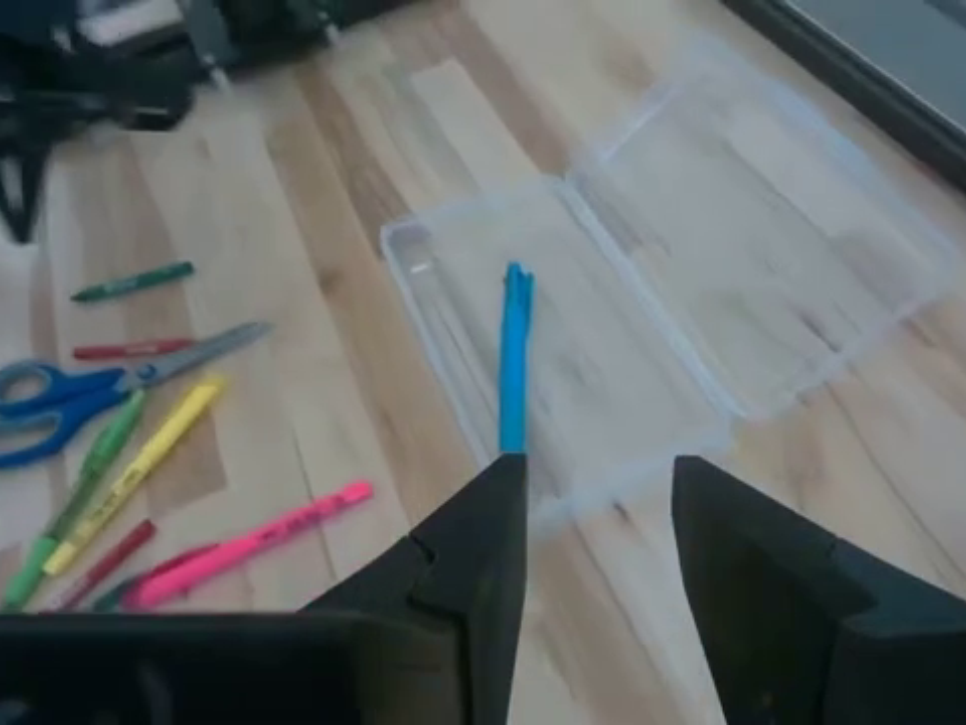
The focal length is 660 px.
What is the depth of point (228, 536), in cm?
35.6
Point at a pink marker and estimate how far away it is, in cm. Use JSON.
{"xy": [208, 564], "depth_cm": 34.0}
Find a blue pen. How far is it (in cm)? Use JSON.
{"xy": [512, 379], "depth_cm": 37.7}
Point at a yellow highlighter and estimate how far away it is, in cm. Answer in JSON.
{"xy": [208, 389], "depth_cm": 39.9}
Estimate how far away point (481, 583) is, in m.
0.06
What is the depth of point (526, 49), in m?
0.56
